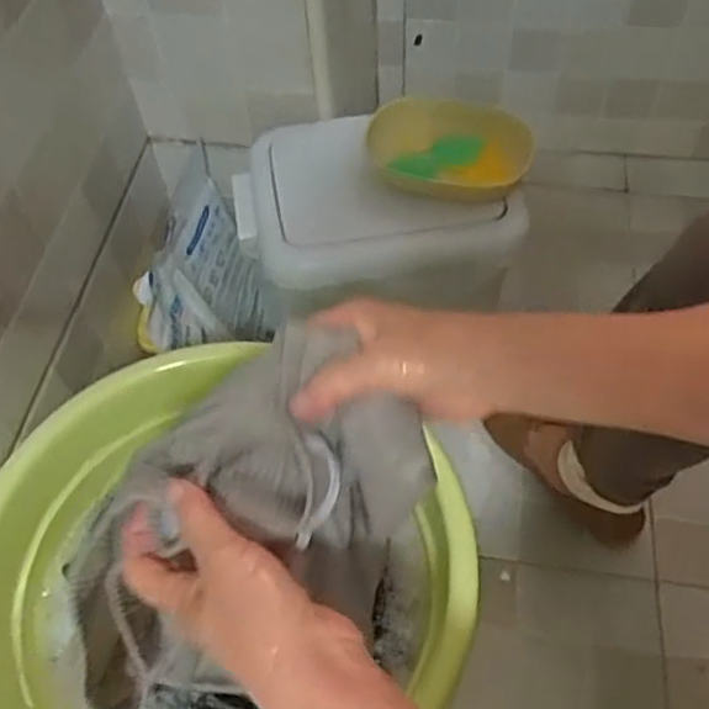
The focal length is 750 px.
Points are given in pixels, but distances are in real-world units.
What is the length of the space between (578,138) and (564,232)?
8.33 inches

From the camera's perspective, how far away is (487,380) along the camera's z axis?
385mm

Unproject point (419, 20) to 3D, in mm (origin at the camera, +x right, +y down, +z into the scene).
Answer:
(93, -475, 1070)

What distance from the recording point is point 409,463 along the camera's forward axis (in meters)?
0.410

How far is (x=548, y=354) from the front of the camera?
0.378m

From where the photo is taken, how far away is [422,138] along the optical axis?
0.690 meters

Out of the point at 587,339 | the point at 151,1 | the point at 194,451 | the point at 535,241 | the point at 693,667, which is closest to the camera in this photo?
the point at 587,339

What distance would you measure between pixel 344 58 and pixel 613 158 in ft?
1.522

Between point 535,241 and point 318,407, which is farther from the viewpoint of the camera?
point 535,241

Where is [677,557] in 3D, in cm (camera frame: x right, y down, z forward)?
(36.4, 22.9, 84.9)

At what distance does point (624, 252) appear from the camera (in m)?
1.063

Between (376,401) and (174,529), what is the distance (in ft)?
0.402

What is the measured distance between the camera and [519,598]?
81.8cm

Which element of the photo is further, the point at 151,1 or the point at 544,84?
the point at 544,84

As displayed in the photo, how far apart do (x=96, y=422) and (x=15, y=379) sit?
83 mm

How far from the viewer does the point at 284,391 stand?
39.8 centimetres

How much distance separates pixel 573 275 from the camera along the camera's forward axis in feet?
3.487

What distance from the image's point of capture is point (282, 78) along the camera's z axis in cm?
73.3

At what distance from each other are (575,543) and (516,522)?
0.230ft

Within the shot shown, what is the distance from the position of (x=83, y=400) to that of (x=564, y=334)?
0.387 meters

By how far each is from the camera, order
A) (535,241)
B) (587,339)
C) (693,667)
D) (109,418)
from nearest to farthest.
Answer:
(587,339) < (109,418) < (693,667) < (535,241)

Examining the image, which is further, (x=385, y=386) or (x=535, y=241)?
(x=535, y=241)

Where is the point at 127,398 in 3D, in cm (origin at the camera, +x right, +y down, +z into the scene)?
(-18.4, 3.6, 61.0)
